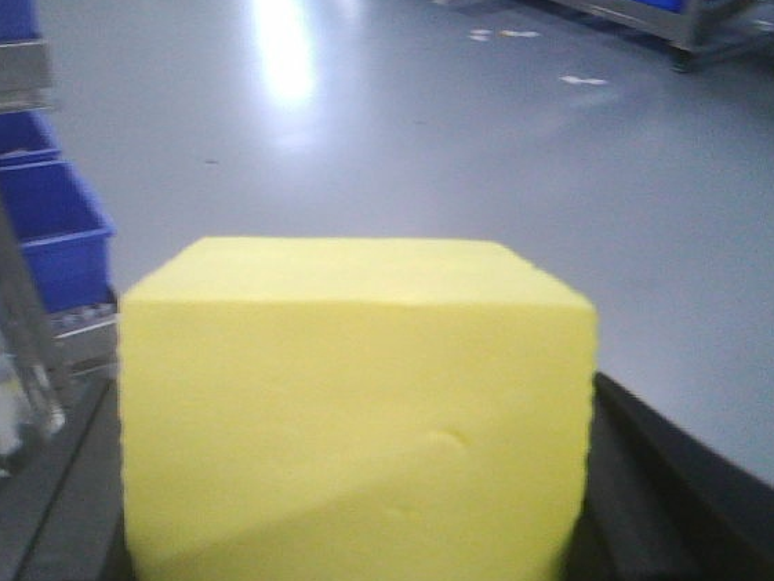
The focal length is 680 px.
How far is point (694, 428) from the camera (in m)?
1.283
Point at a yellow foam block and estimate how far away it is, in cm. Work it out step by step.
Location: (356, 410)
Edge pixels: (120, 412), (591, 412)
Size in pixels = 591 - 120 = 471 px
Actual size ≈ 5.4 cm
Depth = focal length * actual size / size in pixels = 680 * 5.4 / 471 = 7.8 cm
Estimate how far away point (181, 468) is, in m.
0.080
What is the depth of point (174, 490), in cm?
8.0
